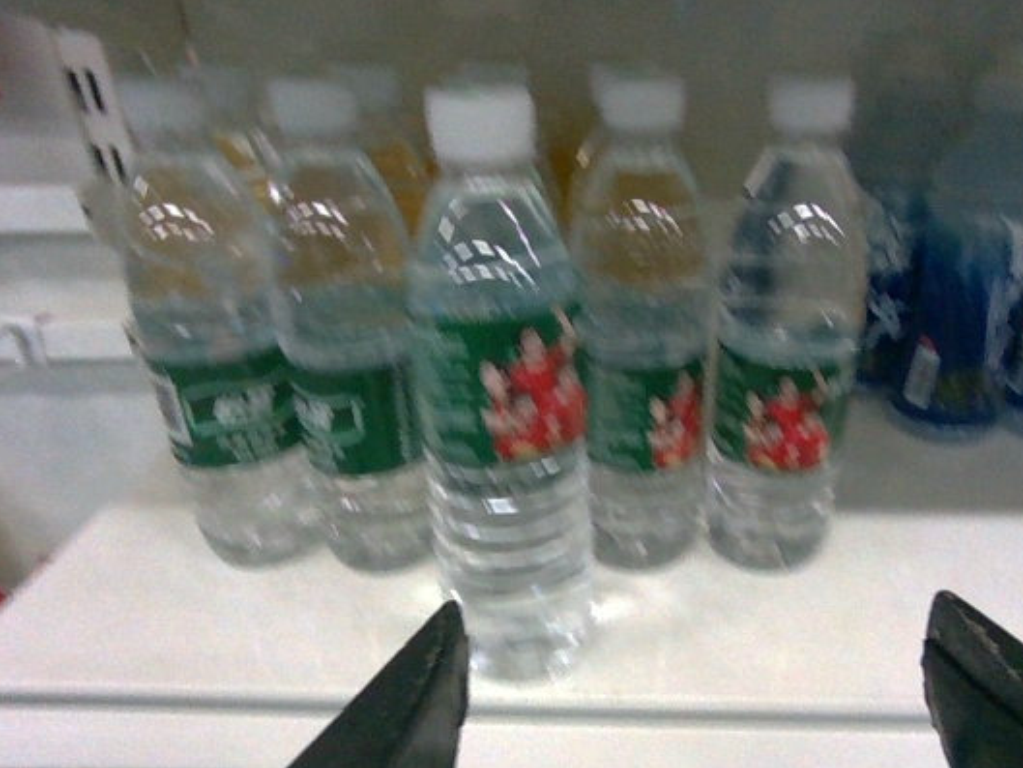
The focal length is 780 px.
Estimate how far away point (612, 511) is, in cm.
37.2
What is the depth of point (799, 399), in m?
0.33
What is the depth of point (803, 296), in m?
0.32
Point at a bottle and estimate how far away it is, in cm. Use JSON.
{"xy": [793, 281], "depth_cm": 31.6}
